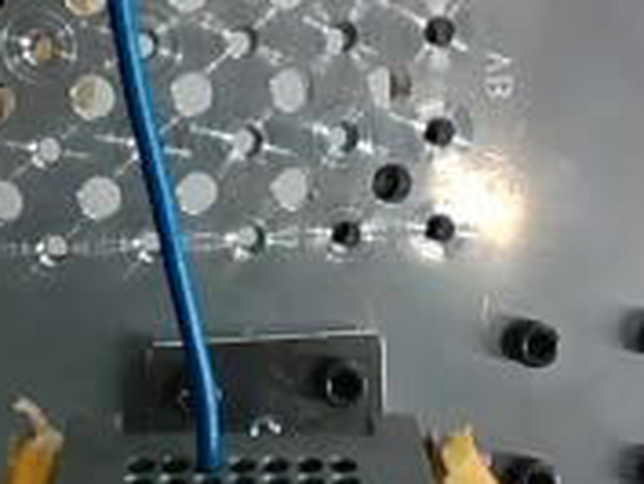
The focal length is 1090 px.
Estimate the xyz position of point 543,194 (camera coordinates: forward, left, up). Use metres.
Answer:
(0.235, -0.046, 0.010)

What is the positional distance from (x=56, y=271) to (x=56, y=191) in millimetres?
16

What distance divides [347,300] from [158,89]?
58 mm

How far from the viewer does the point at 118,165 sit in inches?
8.66

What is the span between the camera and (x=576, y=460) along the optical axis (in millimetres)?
242

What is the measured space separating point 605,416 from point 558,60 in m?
0.077

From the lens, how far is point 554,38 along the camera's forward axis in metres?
0.233

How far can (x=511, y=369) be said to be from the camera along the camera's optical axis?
9.36 inches

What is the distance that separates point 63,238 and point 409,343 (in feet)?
0.248

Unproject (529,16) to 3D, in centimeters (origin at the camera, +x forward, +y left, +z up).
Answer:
(23.1, -4.2, 4.5)

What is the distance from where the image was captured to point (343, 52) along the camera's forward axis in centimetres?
22.5

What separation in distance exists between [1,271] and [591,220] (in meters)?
0.123

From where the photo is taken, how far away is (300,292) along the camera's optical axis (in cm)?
22.9

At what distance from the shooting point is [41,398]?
22.1 cm

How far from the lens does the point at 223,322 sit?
226 mm

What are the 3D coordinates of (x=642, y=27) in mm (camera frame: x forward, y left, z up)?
(236, -65, 44)

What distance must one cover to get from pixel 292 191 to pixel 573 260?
6.2cm

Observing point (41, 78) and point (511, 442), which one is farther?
point (511, 442)

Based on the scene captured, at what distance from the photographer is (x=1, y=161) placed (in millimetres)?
216
